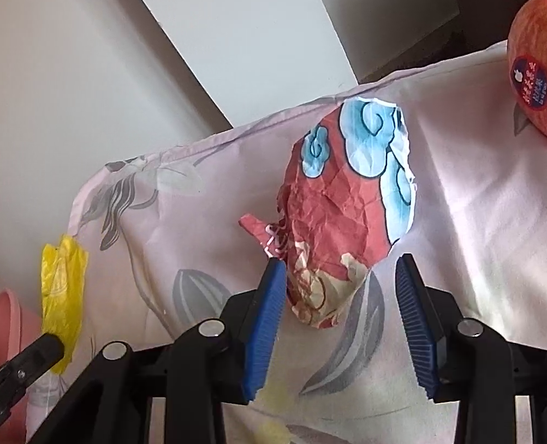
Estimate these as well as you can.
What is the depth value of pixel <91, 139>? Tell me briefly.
Pixel <91, 139> is at a depth of 24.2 inches.
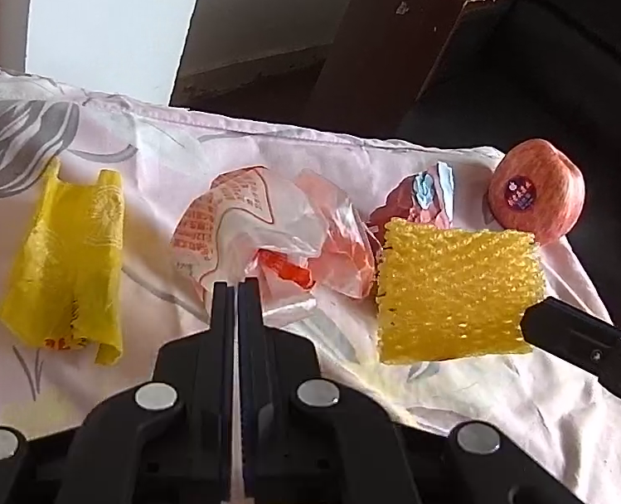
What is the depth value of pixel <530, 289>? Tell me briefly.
Pixel <530, 289> is at a depth of 8.3 inches.
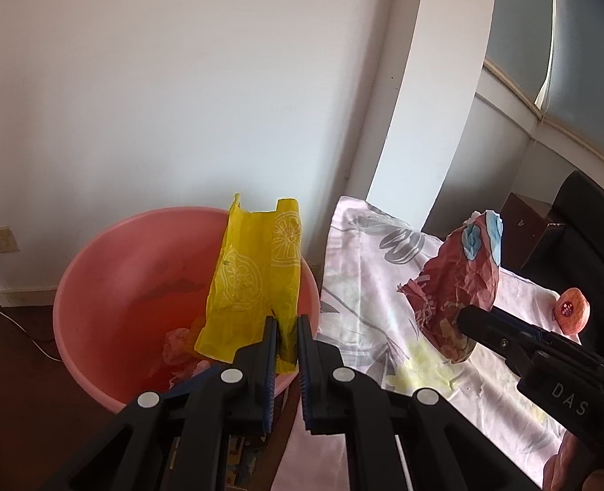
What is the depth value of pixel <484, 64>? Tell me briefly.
Pixel <484, 64> is at a depth of 26.2 inches.
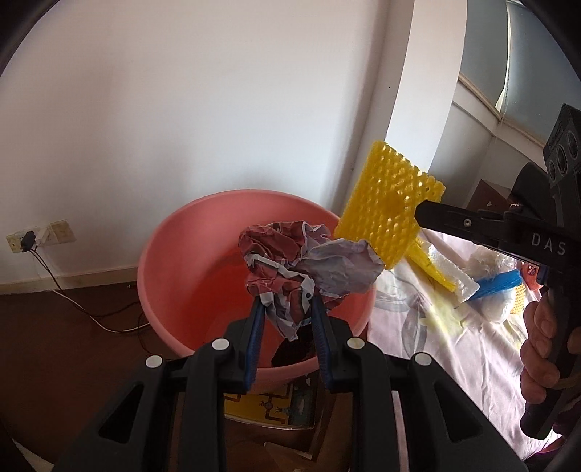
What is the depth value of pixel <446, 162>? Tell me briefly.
Pixel <446, 162> is at a depth of 39.9 inches.
